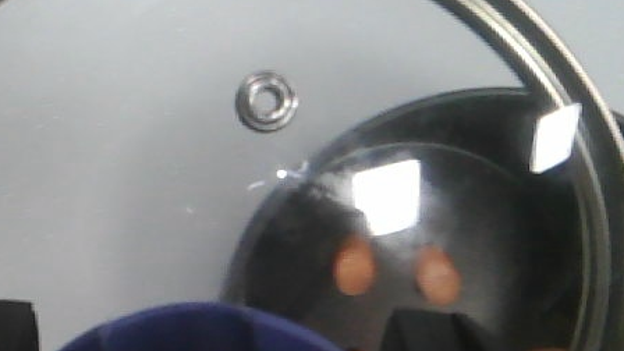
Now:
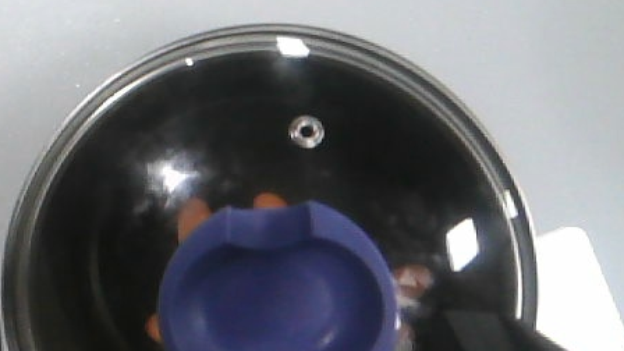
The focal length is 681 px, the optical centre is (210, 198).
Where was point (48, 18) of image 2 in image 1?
[252, 27]
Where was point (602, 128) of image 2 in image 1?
out of view
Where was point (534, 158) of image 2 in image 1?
out of view
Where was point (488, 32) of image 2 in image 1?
out of view
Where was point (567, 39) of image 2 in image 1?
out of view
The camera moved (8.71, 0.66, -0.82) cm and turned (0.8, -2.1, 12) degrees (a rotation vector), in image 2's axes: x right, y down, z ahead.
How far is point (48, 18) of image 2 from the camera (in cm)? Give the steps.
In image 1: (252, 27)
Lens distortion: small
Without the rotation = (252, 27) rotated by (-0.8, 2.1, -12) degrees = (241, 29)
Shift in x = 241 - 48 = 193 px
Pixels from centre = 241 - 210 = 31 px
Depth = (focal length * move right - pixels from centre * move ahead) / shift = (681 * 8.71 - 31 * (-0.82)) / 193 = (5931.51 - (-25.42)) / 193 = 5956.93 / 193 = 30.9 cm
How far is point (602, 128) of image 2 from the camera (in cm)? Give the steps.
In image 1: out of view, so can't triangulate
Estimated depth ~ 30.3 cm
